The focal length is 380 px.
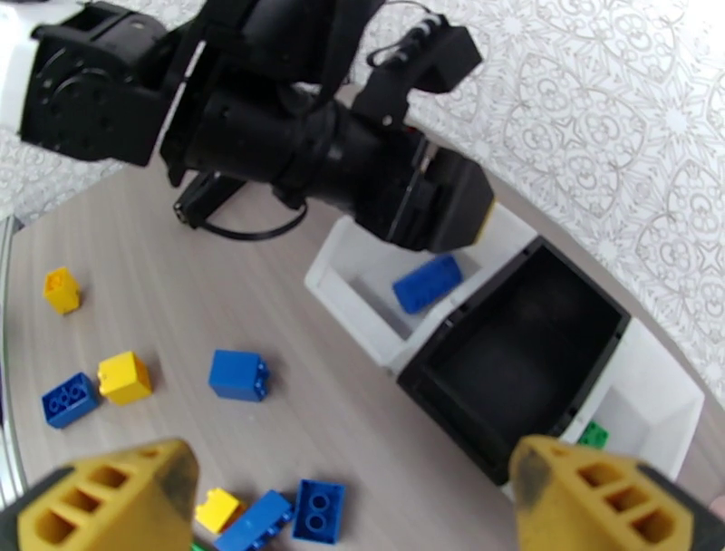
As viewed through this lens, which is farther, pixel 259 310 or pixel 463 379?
pixel 259 310

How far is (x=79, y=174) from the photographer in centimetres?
51.8

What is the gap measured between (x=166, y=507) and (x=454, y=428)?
0.230 metres

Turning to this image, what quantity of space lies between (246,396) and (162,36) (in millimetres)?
263

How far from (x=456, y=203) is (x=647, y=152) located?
31.3 centimetres

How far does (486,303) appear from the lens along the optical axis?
0.938 feet

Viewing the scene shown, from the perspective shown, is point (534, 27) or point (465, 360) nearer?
point (465, 360)

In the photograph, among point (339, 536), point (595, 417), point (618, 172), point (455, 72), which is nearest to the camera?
point (455, 72)

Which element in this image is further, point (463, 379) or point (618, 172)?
point (618, 172)

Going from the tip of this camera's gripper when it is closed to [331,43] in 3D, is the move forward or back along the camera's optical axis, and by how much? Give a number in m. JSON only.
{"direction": "forward", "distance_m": 0.037}

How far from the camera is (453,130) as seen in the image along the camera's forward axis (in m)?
0.572

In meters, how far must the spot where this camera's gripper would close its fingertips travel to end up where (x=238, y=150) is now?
0.139

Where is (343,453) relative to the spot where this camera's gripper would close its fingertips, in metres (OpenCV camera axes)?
(-0.015, 0.089, 0.186)

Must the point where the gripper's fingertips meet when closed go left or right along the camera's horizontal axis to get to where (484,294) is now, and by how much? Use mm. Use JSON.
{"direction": "right", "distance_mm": 93}

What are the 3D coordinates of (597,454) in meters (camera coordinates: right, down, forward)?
(0.059, 0.043, 0.070)

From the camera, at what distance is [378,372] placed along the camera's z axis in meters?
0.321

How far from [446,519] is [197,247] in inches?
14.64

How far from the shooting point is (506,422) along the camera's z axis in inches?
11.36

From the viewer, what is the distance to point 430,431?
0.288m

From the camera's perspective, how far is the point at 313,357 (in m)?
0.328

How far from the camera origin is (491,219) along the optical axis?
35.1 centimetres

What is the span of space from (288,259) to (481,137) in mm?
353

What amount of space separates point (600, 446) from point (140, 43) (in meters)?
0.410

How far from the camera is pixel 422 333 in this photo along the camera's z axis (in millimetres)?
274

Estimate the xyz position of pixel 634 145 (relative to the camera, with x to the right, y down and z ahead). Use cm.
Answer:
(32.0, -15.4, 32.3)

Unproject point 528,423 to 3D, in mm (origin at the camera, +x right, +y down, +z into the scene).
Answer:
(148, 127, 287)

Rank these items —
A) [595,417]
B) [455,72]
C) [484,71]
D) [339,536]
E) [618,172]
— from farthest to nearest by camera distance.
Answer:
[484,71]
[618,172]
[595,417]
[339,536]
[455,72]
